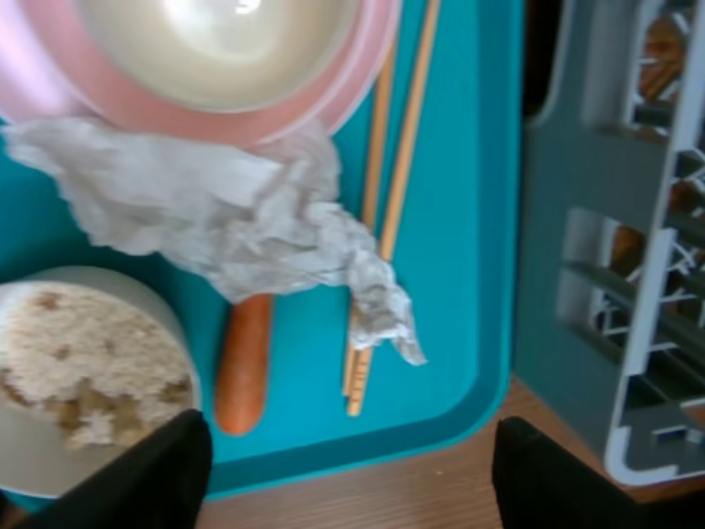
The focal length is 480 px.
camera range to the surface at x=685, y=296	30 centimeters
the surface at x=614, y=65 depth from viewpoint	19 centimeters
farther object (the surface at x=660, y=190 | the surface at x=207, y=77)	The surface at x=207, y=77
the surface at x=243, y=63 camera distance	22 centimeters
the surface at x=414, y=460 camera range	34 centimeters
